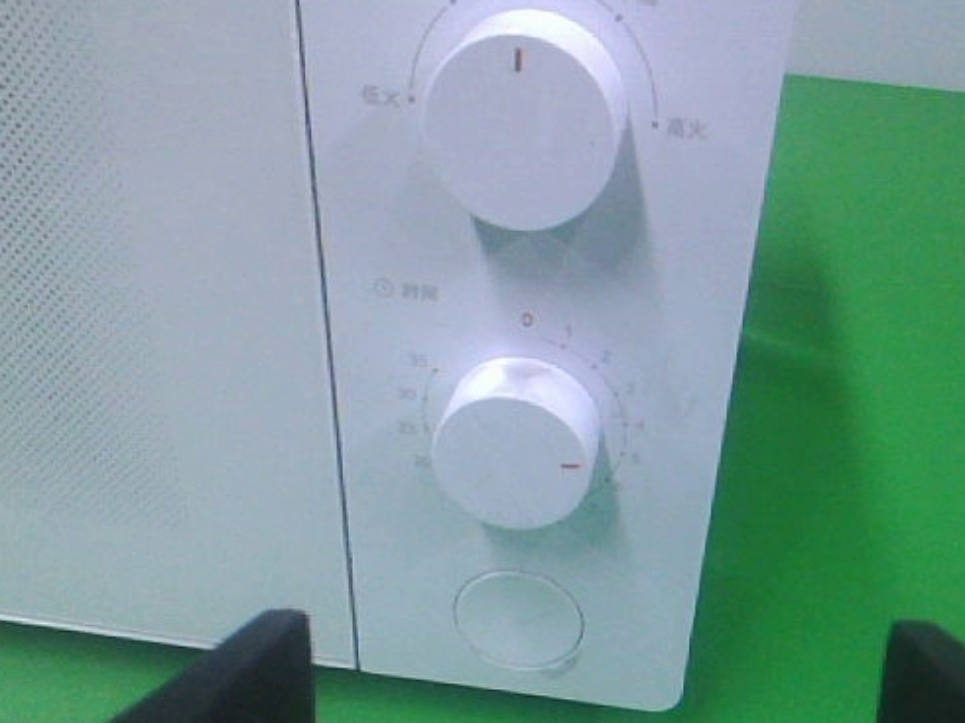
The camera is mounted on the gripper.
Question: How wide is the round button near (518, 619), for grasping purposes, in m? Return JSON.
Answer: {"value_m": 0.034}

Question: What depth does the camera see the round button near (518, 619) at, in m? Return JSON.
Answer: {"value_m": 0.261}

